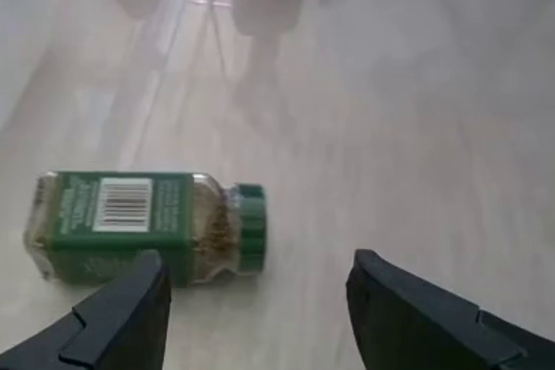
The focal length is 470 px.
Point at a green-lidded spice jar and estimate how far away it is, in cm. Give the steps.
Pixel: (145, 225)
Opposite edges: (28, 226), (265, 231)
Size in pixels = sqrt((265 - 28)^2 + (231 - 226)^2) = 237 px
Physical size: about 10.5 cm
Distance = focal length * physical size / size in pixels = 470 * 10.5 / 237 = 20.8 cm
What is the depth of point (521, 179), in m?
0.285
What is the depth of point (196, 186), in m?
0.218
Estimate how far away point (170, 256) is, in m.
0.208
